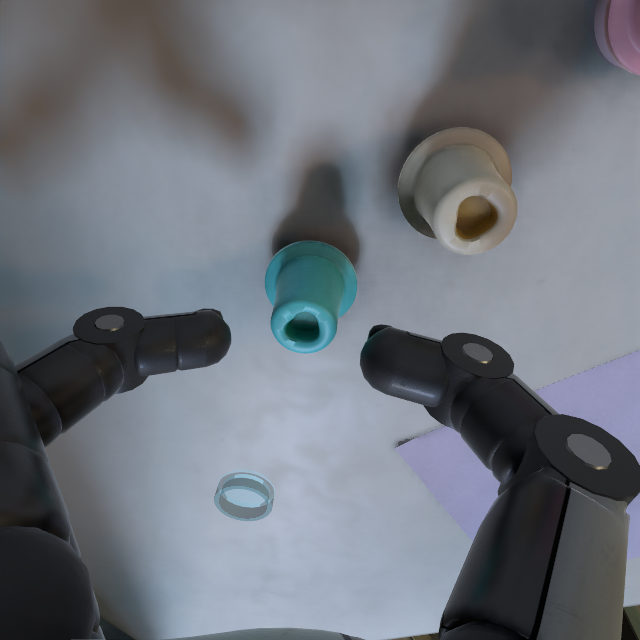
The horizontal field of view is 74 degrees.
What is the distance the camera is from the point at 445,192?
4.02 inches

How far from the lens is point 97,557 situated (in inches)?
11.15

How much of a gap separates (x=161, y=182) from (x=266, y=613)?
1.015 ft

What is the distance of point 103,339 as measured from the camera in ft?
0.33

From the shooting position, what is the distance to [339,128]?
0.432 ft

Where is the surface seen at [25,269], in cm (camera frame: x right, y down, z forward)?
(-11.5, -2.0, 16.6)

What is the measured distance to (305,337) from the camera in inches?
5.19

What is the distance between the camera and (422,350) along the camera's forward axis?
113 millimetres

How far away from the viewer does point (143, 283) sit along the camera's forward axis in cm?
16.6

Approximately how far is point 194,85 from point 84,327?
7.9 cm

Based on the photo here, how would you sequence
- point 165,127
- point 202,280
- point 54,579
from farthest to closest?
point 202,280, point 165,127, point 54,579

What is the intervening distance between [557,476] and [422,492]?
155 millimetres

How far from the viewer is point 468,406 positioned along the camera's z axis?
4.12 inches

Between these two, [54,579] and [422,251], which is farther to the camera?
[422,251]

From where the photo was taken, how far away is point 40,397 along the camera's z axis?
0.09m

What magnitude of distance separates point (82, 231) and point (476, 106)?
140 mm

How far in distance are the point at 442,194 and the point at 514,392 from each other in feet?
0.16

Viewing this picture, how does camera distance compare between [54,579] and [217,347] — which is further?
[217,347]

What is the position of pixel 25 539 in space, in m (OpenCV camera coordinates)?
(-0.028, 0.021, 0.040)

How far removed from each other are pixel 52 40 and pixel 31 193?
5.1cm

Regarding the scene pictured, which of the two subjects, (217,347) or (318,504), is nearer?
(217,347)

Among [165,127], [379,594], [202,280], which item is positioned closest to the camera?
[165,127]

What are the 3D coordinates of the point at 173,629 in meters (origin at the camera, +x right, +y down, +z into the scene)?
(-0.115, 0.244, 0.336)
